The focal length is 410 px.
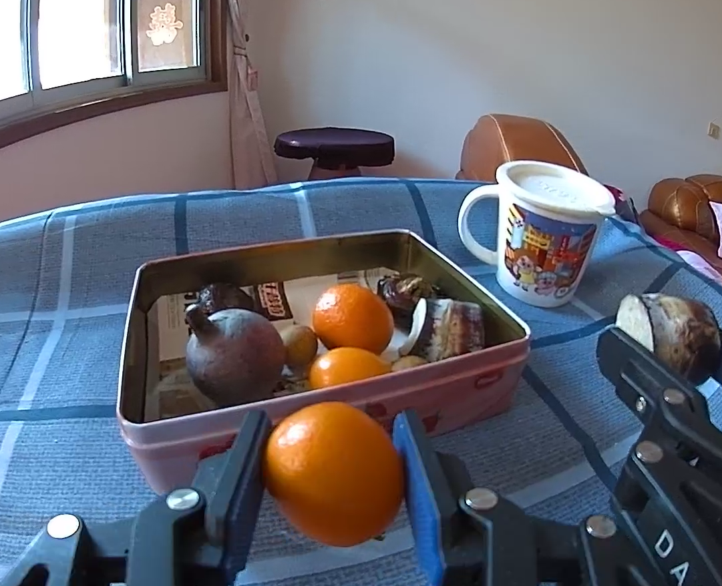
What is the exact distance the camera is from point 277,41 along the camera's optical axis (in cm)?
211.6

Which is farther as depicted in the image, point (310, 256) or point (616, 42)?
point (616, 42)

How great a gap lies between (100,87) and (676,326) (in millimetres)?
1823

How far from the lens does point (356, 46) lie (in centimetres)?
208.3

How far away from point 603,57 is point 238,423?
264.1cm

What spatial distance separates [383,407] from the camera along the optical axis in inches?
6.71

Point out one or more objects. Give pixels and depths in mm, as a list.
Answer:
- dark round fruit [232, 356]: 181 mm
- pink tin box [466, 403]: 193 mm
- lidded cartoon mug [544, 233]: 278 mm
- dark stool [334, 147]: 1840 mm

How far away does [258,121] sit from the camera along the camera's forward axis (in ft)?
7.10

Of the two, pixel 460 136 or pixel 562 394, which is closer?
pixel 562 394

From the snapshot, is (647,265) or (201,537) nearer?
(201,537)

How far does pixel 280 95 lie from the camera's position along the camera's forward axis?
7.501 feet

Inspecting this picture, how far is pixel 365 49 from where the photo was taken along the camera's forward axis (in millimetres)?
2083

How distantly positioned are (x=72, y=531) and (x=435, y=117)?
247.1cm

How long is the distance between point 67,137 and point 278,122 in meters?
1.47

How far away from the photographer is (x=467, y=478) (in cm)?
8.7

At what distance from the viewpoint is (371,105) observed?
2251mm

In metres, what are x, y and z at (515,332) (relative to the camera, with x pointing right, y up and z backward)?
(0.085, -0.020, -0.212)

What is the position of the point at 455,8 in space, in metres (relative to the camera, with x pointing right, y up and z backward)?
(0.559, 1.616, -1.861)
